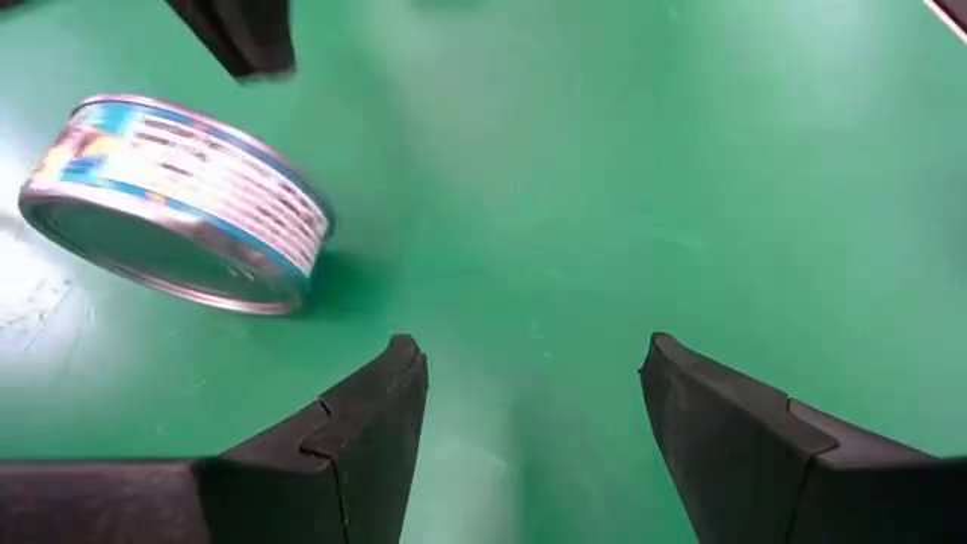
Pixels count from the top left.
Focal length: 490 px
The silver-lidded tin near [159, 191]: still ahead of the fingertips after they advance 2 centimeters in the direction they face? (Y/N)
Y

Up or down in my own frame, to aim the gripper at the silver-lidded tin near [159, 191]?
up

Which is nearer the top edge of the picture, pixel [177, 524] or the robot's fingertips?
the robot's fingertips

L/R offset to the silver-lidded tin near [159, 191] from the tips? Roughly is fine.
left: 0.10 meters

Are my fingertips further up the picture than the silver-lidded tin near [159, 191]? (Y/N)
N

